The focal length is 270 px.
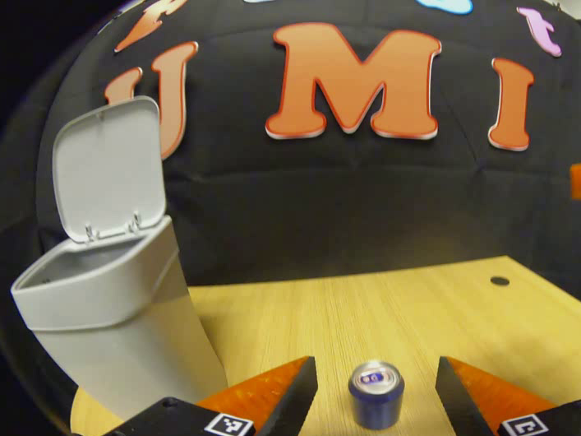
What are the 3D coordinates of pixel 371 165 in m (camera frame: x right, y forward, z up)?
(0.180, 0.575, 0.140)

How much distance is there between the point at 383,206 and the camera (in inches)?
23.68

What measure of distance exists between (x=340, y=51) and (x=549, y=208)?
76.9 centimetres

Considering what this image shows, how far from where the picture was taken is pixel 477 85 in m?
0.430

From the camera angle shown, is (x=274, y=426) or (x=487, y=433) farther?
(x=274, y=426)

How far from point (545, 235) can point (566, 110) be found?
0.481 m

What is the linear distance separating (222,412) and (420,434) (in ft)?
0.999

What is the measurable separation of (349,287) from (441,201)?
338 mm

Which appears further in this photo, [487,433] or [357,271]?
[357,271]

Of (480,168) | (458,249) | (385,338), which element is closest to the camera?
(385,338)

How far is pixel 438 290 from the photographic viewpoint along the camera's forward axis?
527 mm

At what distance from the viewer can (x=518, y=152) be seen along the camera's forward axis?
46.6 cm

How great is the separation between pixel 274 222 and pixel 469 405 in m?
0.594

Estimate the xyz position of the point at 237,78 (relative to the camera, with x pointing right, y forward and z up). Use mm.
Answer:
(-154, 543, 372)

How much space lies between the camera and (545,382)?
7.09 inches

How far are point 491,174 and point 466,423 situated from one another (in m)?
0.657

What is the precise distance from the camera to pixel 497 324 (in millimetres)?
360

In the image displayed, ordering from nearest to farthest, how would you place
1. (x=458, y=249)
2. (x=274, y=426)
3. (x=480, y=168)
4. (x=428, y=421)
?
(x=274, y=426) < (x=428, y=421) < (x=480, y=168) < (x=458, y=249)

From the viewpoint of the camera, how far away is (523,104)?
1.364 ft

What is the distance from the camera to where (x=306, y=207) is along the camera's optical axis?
62.5cm

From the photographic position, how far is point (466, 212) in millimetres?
560

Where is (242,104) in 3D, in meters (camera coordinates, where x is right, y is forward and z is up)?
(-0.132, 0.562, 0.298)

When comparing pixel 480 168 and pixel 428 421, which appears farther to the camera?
pixel 480 168
